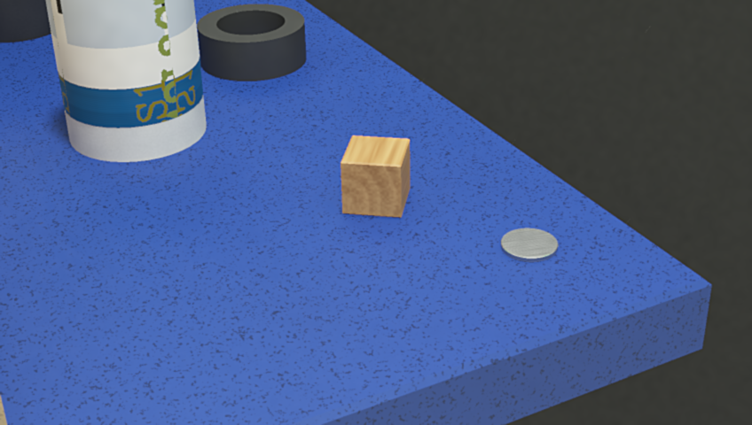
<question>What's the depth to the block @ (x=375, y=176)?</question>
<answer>41.2 cm.</answer>
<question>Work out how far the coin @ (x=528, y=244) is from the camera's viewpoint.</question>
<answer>39.8 cm.</answer>
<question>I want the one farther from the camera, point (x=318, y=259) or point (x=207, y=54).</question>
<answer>Point (x=207, y=54).</answer>
